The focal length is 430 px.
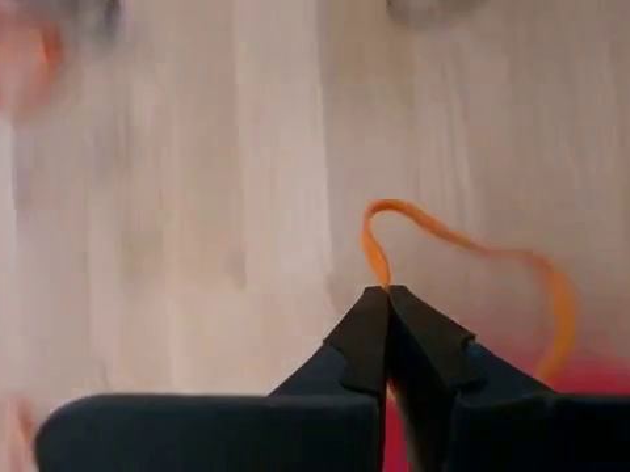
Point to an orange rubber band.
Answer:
[519, 269]

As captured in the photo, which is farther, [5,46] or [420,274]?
[5,46]

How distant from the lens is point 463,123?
0.203 metres

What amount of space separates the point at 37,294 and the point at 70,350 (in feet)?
0.126

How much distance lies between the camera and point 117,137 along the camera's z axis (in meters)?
0.248

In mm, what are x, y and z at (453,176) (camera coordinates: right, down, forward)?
(68, -29, 203)

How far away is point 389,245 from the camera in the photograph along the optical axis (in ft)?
0.686

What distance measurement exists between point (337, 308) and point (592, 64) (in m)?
0.169

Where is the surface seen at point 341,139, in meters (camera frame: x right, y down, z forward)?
(0.014, -0.049, 0.217)

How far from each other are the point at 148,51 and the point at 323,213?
0.137 metres

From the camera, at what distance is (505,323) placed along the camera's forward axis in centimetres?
19.4

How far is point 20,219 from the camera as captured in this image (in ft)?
0.853

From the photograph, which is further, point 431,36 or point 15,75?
point 15,75

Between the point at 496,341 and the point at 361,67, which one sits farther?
the point at 361,67

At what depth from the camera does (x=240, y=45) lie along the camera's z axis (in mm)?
233

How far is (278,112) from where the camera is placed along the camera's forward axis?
0.226 metres

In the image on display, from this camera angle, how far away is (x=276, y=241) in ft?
0.731

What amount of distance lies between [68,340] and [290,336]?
13.0 centimetres
